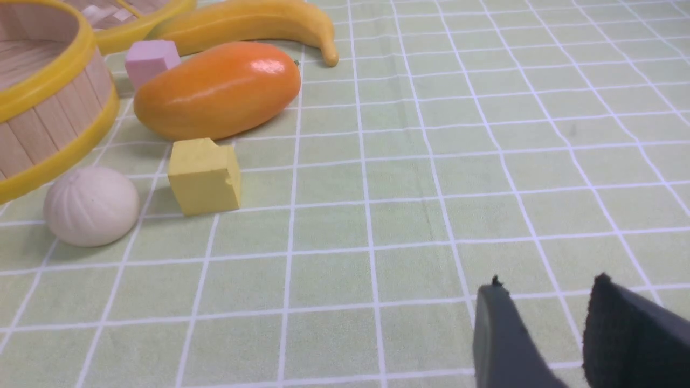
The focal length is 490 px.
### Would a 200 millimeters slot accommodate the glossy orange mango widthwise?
Yep.

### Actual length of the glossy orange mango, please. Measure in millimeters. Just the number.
119

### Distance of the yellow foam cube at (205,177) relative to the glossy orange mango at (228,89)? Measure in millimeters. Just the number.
85

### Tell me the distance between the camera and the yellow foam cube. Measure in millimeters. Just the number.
296

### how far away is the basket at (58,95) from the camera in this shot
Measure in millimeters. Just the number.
337

